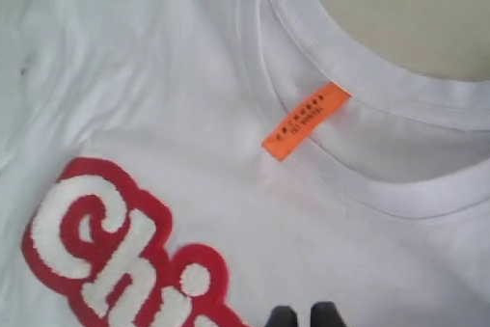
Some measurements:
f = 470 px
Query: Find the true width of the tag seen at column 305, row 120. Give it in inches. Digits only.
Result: 0.6
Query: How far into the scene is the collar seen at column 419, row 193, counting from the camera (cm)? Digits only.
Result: 21.3
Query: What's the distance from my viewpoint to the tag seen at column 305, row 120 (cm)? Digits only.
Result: 23.8
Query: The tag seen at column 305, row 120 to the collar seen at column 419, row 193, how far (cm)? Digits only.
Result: 6.8
